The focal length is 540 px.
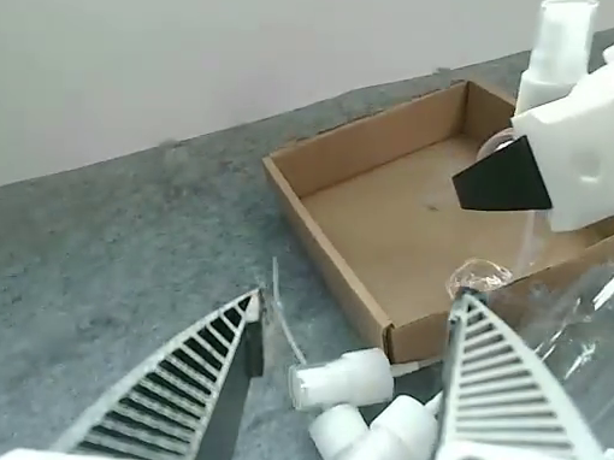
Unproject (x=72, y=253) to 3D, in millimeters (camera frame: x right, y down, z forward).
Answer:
(-162, 16, 369)

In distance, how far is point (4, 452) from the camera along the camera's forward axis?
25.9cm

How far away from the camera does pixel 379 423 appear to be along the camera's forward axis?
21.2 centimetres

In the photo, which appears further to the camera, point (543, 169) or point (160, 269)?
point (160, 269)

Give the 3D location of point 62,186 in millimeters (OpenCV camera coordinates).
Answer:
(-203, -36, 440)

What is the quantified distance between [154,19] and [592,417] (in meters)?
0.37

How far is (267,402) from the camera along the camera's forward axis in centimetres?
25.9

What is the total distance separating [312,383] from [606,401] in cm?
11.7

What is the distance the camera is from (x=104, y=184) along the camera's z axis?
0.43 m

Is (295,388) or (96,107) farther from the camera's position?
(96,107)

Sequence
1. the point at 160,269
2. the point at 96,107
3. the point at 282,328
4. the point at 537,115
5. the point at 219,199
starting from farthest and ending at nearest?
the point at 96,107 > the point at 219,199 > the point at 160,269 > the point at 282,328 > the point at 537,115

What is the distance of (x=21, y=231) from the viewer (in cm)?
39.9

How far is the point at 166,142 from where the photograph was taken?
1.535 ft

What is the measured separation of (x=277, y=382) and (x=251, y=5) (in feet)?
0.95

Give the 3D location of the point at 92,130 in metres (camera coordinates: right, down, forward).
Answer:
(-0.181, -0.083, 0.447)

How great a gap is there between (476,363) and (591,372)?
0.533 feet

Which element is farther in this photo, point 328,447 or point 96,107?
point 96,107

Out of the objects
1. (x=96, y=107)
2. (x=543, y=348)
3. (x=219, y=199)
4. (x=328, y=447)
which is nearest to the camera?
(x=328, y=447)

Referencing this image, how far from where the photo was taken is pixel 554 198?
172 millimetres

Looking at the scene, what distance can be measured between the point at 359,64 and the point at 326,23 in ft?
0.15

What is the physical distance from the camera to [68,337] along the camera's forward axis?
310 mm

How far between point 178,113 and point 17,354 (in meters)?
0.23

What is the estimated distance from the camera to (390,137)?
377 mm
